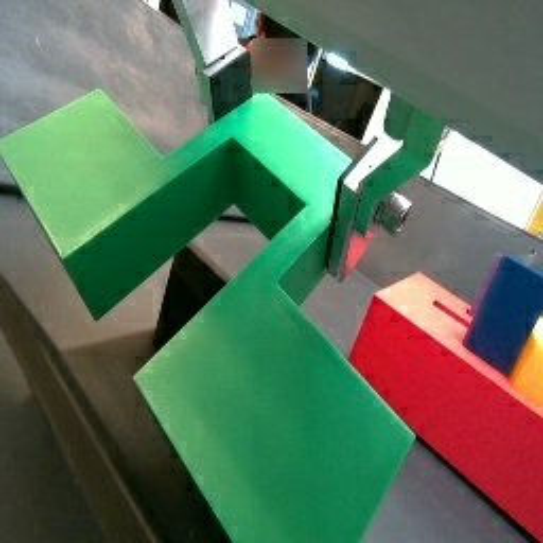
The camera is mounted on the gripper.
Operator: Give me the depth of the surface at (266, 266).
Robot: 10.8 centimeters.
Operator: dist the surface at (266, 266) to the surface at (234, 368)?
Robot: 2.9 centimeters.
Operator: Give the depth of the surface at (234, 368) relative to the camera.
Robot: 9.1 centimeters.
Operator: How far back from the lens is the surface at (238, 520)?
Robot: 7.4 centimeters.
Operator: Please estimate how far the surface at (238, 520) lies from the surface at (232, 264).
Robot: 26.3 centimeters.
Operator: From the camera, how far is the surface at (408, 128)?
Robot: 9.3 centimeters.
